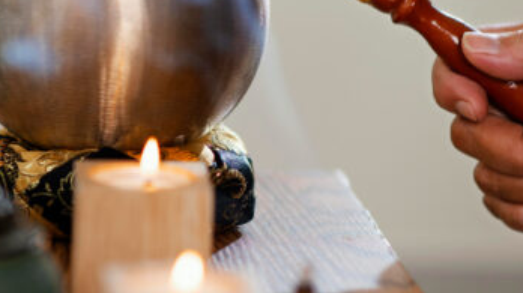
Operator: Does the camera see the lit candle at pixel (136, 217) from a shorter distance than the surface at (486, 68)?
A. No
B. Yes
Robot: B
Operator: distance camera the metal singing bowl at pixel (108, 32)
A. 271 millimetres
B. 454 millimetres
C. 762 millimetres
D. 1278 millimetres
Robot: C
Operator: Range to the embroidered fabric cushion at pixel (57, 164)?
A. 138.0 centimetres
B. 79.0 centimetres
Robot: B
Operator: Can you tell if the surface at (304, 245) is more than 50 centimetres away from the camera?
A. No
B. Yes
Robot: B
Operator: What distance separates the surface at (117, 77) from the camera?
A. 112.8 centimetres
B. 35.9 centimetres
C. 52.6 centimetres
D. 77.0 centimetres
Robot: D
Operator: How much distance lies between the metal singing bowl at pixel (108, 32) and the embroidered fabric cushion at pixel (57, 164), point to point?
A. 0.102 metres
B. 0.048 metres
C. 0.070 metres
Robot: C
